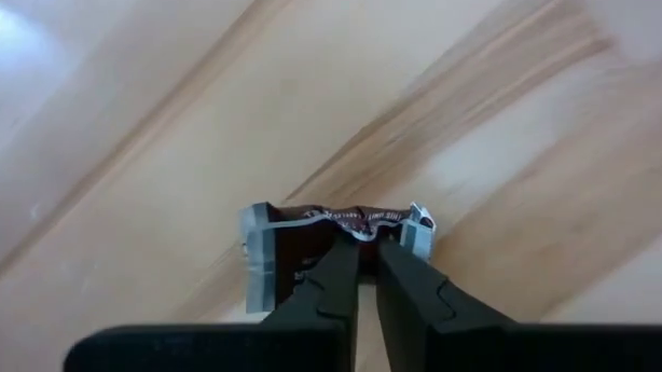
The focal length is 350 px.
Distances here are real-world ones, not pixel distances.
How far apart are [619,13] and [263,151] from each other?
11.5 centimetres

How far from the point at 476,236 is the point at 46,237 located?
153 mm

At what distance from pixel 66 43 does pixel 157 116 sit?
1.66 inches

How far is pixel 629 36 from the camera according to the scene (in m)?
0.101

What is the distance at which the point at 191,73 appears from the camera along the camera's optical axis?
118 mm

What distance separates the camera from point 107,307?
12.9cm

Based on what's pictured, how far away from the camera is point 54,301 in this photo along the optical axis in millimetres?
132

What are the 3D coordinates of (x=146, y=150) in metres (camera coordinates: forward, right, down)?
(0.122, -0.064, -0.012)

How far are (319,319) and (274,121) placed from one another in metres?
0.074

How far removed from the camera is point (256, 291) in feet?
0.351

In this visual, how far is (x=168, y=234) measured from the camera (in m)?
0.124

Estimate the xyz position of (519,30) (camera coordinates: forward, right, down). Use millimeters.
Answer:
(104, 57, -47)

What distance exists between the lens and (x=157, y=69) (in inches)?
4.69

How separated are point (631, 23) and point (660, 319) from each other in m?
0.090

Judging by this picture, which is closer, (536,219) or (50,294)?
(536,219)

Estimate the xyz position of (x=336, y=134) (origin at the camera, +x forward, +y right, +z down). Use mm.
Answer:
(114, 2, -17)

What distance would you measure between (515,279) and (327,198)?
2.59 inches

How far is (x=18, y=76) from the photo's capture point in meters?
0.126

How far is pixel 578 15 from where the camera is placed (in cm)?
10.2

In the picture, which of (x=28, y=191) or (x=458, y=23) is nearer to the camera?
(x=458, y=23)

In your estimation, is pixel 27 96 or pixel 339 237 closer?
pixel 339 237
